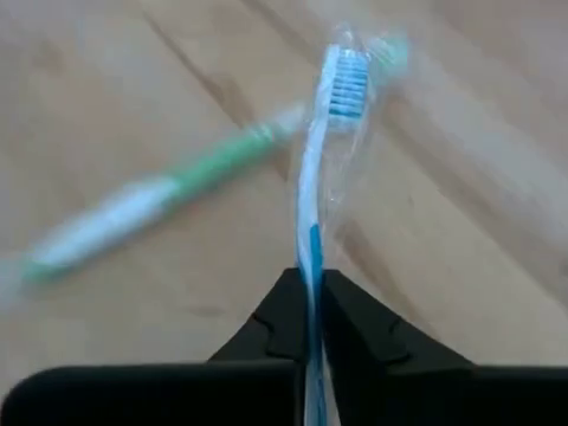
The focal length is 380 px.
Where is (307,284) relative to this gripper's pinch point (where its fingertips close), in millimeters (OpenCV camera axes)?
(-2, -2, -14)

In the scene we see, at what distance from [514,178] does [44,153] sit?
0.629 ft

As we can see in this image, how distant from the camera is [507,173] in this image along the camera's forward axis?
148 mm

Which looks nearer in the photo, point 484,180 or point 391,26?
point 484,180

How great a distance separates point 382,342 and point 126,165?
13.1 cm

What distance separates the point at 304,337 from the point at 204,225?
0.087 metres

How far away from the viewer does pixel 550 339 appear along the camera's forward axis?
0.417 feet

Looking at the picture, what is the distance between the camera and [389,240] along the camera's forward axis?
14.2cm

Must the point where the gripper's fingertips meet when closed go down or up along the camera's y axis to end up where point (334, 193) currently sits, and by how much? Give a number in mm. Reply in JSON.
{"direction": "up", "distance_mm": 27}

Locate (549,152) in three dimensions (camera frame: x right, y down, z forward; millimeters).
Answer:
(105, -24, 152)

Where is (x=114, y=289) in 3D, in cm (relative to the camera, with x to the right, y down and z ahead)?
(-6.3, 2.8, 13.9)

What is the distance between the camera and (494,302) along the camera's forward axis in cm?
13.2

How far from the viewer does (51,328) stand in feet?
0.442

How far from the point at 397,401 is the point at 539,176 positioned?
0.131m

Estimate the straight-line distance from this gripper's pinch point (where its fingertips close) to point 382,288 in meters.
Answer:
0.038

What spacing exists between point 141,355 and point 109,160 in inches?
3.18

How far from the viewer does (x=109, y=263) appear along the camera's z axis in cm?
14.3

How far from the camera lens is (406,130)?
6.23 inches

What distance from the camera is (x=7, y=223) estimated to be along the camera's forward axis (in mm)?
151

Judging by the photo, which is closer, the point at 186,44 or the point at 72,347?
the point at 72,347

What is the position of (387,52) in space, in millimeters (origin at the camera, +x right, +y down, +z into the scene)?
(46, -72, 173)

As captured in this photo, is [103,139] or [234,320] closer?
[234,320]

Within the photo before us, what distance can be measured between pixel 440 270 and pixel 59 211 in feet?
0.485

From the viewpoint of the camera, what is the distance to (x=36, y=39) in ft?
0.612

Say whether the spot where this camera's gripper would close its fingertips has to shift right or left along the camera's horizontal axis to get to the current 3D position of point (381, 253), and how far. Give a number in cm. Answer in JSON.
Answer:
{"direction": "right", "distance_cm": 2.7}
